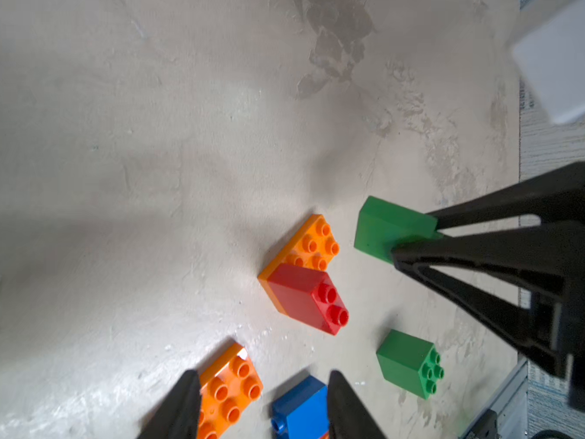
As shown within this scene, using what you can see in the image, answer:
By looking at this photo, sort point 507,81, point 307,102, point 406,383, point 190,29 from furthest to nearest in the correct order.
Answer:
point 507,81, point 406,383, point 307,102, point 190,29

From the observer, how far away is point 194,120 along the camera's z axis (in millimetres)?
153

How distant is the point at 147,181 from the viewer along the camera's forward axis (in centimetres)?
13.7

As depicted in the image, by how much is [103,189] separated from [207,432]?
0.408ft

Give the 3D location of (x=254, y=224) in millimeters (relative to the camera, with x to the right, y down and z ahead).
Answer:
(-25, 3, 178)

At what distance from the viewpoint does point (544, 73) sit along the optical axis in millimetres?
88

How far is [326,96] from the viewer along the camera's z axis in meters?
0.220

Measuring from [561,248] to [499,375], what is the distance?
481mm

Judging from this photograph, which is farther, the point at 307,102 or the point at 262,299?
the point at 307,102

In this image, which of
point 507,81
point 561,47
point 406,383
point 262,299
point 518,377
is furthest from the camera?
point 518,377

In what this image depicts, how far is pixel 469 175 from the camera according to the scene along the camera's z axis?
40.0cm

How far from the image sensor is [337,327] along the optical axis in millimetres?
161

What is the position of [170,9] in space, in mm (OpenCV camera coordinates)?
(-63, -101, 144)

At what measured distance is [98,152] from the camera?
4.85 inches

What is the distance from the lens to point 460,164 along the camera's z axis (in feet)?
1.251

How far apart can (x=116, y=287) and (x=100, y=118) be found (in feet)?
0.239

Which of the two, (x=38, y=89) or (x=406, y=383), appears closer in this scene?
(x=38, y=89)

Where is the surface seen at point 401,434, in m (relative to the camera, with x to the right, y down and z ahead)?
(0.105, 0.197, 0.294)

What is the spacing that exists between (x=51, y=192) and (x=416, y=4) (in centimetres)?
35.2

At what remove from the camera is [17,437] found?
10.5 centimetres

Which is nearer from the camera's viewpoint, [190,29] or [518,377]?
[190,29]

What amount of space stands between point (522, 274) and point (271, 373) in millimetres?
143

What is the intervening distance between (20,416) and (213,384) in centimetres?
8.0
